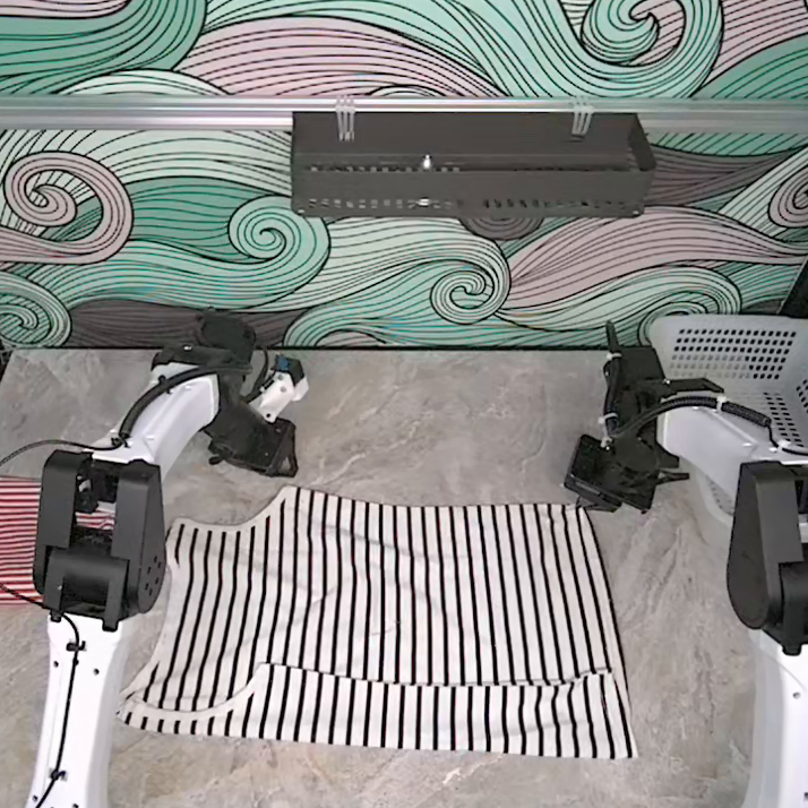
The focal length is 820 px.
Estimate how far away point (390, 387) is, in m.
1.196
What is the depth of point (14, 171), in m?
1.048
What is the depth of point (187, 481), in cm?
108.1
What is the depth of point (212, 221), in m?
1.112
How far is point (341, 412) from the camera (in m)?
1.165
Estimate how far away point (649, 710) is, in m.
0.890
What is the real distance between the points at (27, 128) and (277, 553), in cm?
60.6
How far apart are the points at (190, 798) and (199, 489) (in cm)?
37.9
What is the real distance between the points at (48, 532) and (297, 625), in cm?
37.1
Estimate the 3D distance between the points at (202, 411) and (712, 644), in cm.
63.3
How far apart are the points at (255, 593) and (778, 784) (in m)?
0.564
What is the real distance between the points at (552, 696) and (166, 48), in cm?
83.7
